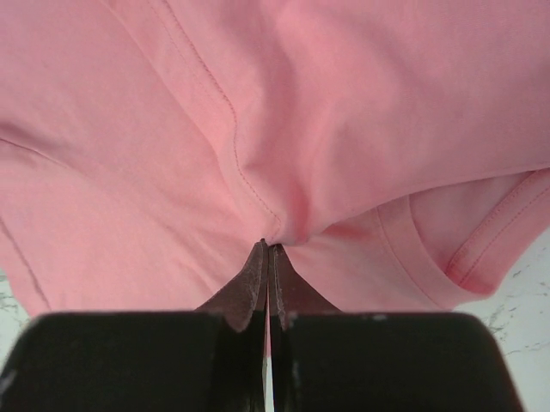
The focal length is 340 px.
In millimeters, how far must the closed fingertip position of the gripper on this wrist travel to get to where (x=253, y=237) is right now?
39

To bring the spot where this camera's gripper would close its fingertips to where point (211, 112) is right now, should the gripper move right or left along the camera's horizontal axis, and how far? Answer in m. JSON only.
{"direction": "left", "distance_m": 0.028}

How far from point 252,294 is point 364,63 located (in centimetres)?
10.0

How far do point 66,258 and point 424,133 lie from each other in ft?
0.75

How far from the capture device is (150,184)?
0.619ft

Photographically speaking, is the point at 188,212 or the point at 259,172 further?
the point at 188,212

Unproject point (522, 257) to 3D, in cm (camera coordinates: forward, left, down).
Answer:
(16.1, -12.0, 2.4)

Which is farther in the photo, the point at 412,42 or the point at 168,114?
the point at 168,114

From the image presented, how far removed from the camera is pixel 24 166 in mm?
199

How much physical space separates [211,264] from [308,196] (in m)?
0.08

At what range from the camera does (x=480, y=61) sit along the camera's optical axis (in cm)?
12.5

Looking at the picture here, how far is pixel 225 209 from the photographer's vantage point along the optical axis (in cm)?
18.4

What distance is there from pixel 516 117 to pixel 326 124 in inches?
2.91

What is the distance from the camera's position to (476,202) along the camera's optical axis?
0.15m

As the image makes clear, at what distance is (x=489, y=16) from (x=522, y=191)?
0.07 meters

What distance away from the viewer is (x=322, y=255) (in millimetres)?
181

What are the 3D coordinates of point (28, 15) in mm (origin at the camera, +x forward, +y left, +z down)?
(166, 122, -96)

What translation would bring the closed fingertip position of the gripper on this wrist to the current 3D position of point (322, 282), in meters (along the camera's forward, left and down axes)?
(0.039, -0.029, 0.022)

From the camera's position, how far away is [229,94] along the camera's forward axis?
0.504 ft

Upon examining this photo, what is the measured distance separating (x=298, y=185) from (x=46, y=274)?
20.0 centimetres

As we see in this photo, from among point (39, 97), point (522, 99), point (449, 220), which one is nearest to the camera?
point (522, 99)

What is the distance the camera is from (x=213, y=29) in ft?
0.47

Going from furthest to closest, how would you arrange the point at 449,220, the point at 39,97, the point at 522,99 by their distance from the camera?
the point at 39,97
the point at 449,220
the point at 522,99

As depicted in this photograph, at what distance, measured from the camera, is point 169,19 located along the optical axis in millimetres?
153

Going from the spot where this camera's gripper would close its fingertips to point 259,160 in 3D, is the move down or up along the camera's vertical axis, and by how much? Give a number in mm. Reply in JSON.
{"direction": "up", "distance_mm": 40}

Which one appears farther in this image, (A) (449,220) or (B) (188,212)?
(B) (188,212)

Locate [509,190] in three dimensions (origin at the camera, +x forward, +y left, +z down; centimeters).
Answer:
(14.9, -10.6, -0.7)
